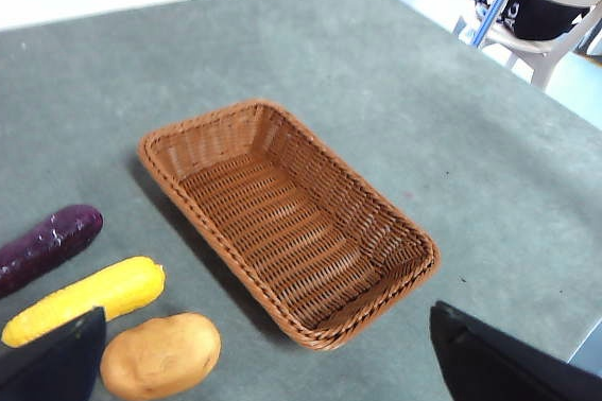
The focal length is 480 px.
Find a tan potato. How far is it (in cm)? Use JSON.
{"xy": [158, 356], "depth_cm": 36.2}
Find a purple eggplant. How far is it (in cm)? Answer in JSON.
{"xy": [21, 261], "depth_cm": 42.1}
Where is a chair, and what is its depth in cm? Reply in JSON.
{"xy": [549, 65], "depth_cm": 189.6}
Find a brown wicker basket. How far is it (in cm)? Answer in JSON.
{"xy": [289, 223], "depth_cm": 54.6}
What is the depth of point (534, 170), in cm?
71.8
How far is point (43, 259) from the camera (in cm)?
43.1
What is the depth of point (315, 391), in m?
0.427
